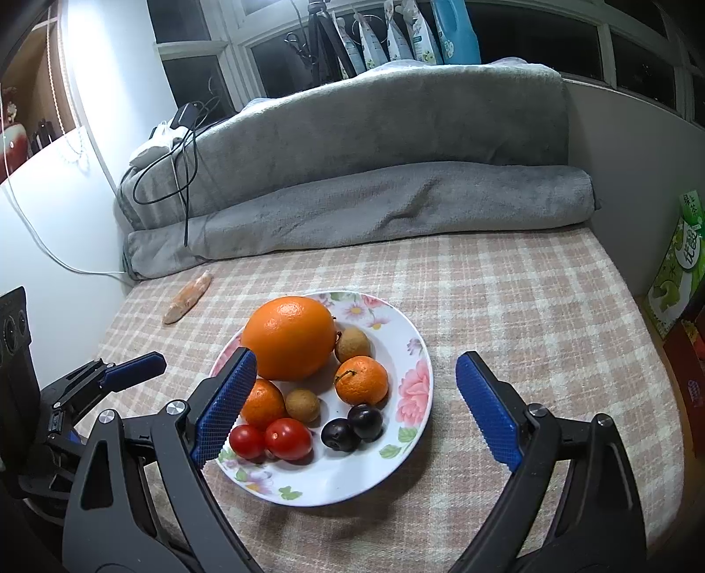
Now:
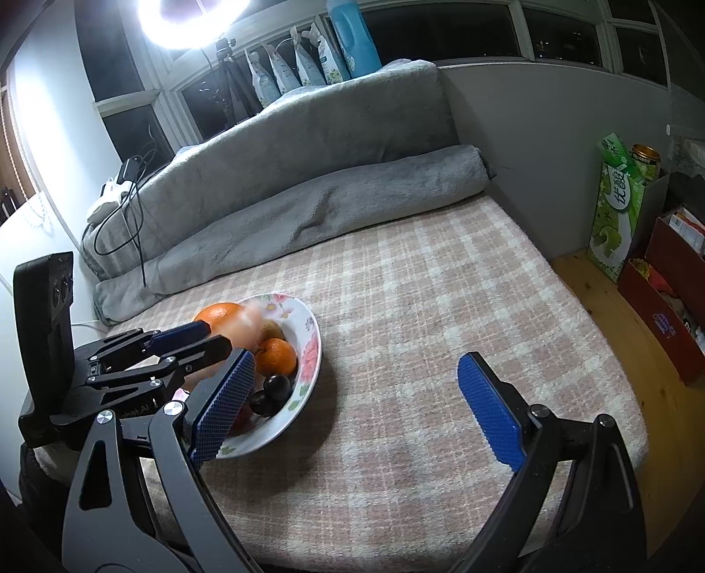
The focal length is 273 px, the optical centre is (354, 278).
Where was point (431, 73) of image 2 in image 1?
[557, 83]
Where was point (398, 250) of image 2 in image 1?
[502, 269]
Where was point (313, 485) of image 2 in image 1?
[387, 536]
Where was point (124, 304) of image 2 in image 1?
[157, 260]
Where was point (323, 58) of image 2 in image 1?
[416, 38]
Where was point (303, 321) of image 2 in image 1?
[403, 341]
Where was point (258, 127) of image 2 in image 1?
[360, 90]
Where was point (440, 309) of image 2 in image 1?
[548, 350]
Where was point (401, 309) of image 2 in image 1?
[508, 342]
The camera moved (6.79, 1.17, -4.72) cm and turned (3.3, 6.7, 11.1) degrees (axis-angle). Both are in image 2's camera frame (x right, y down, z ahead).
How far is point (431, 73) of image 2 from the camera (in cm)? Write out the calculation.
Match in image 1: (557, 83)
Lens distortion: too large to triangulate
Estimated depth ≈ 27.5 cm
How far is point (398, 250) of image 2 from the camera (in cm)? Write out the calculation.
Match in image 1: (502, 269)
Lens distortion: too large to triangulate
Estimated depth ≈ 31.6 cm
